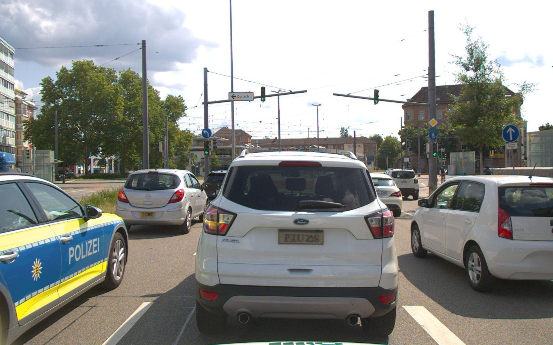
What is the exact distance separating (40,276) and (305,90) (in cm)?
2516

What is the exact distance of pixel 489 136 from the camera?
20.4 meters

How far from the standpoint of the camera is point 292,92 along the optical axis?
1105 inches

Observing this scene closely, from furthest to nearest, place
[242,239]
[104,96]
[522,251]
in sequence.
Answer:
[104,96] > [522,251] > [242,239]

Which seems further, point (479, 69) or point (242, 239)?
point (479, 69)

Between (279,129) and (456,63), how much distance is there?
2242 inches

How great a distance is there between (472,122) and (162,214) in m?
15.2

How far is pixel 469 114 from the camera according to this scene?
65.4 ft

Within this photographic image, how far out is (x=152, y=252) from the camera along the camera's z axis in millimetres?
8430

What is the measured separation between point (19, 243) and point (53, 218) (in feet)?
1.73

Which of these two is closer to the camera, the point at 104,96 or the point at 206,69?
the point at 206,69

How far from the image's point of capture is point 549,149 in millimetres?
37917

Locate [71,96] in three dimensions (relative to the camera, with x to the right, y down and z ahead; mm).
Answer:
(-35876, -12009, 79507)

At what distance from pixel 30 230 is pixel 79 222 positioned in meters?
0.99

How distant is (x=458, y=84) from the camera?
19.7 m

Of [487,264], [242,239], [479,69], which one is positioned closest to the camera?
[242,239]

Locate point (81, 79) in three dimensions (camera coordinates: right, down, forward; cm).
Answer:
(-3429, -1483, 7990)

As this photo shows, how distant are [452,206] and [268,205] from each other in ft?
15.4

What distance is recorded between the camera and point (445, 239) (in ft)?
23.5

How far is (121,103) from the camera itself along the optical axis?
257ft

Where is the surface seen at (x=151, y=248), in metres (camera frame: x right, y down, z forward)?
(-2.49, 1.44, 8.92)

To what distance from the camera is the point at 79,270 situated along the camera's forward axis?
4.63 metres

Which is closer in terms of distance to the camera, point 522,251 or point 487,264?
point 522,251
